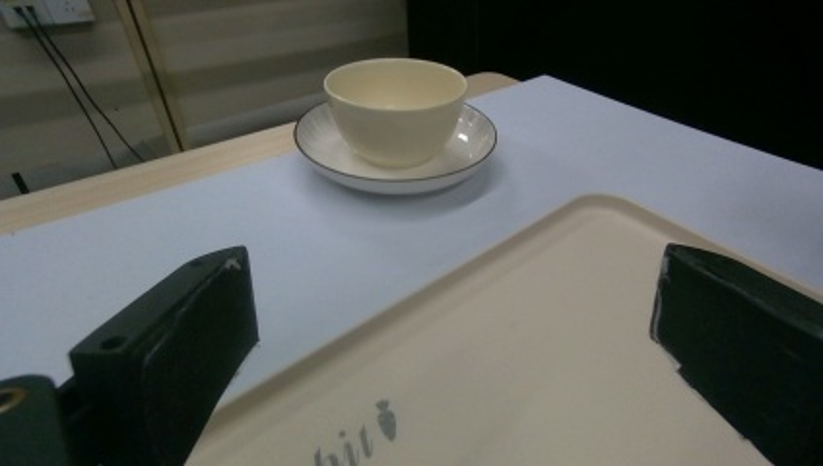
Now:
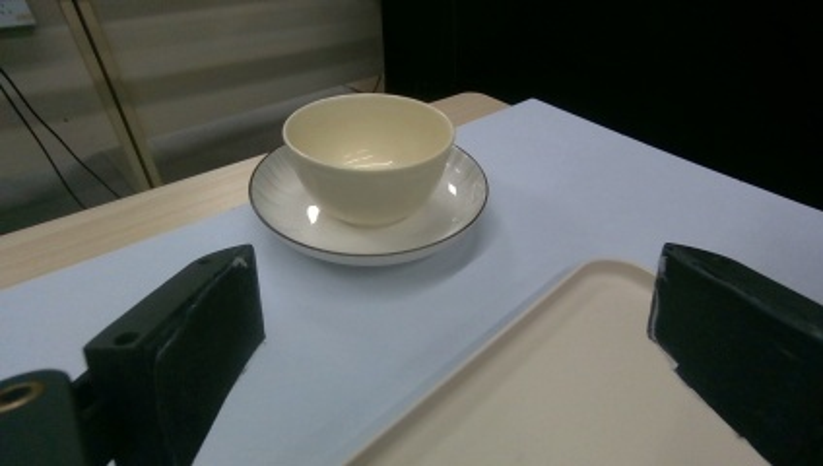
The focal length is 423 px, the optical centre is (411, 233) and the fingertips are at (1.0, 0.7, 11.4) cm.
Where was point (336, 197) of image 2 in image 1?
[367, 138]
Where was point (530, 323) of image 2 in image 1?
[529, 237]
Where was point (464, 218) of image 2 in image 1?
[476, 156]
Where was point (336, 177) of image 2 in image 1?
[367, 118]
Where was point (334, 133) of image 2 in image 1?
[366, 86]
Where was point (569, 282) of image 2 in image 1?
[565, 209]
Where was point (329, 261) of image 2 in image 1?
[359, 189]
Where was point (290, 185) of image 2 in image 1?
[327, 136]
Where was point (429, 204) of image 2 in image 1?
[444, 152]
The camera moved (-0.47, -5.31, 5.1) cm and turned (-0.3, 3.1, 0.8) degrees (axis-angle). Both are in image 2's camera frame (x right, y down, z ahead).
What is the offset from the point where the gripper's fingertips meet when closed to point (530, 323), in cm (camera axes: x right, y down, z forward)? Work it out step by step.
Match in image 1: (529, 237)
Lens distortion: small
Corrected for the turn = (529, 237) rotated by (0.3, -3.1, -0.8) degrees = (505, 233)
Parallax in y = 233 - 323 = -90 px
Pixels from centre = 233 - 233 = 0 px
Depth = (focal length * move down - pixels from centre * move ahead) / parallax = (423 * (-5.31) - 0 * 5.1) / (-90) = (-2246.13 - 0) / (-90) = -2246.13 / (-90) = 25.0 cm
Right of the camera = (x - centre x) * depth / focal length = (530 - 411) * 25.0 / 423 = 7.0 cm
Down from the camera = (y - centre y) * depth / focal length = (323 - 233) * 25.0 / 423 = 5.3 cm
From the fingertips = (right, down, depth) - fingertips = (7.0, 5.3, 25.0) - (1.0, 0.7, 11.4) = (6.0, 4.6, 13.6) cm
Between the fingers? no
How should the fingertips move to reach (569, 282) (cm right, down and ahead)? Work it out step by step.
Match in image 1: (565, 209)
Lens distortion: small
Corrected for the turn = (565, 209) rotated by (0.3, -3.1, -0.8) degrees = (539, 205)
Parallax in y = 205 - 282 = -77 px
Pixels from centre = 205 - 233 = -28 px
Depth = (focal length * move down - pixels from centre * move ahead) / parallax = (423 * (-5.31) - (-28) * 5.1) / (-77) = (-2246.13 - (-142.8)) / (-77) = -2103.33 / (-77) = 27.3 cm
Right of the camera = (x - centre x) * depth / focal length = (569 - 411) * 27.3 / 423 = 10.2 cm
Down from the camera = (y - centre y) * depth / focal length = (282 - 233) * 27.3 / 423 = 3.2 cm
From the fingertips = (right, down, depth) - fingertips = (10.2, 3.2, 27.3) - (1.0, 0.7, 11.4) = (9.2, 2.5, 15.9) cm
Between the fingers? no
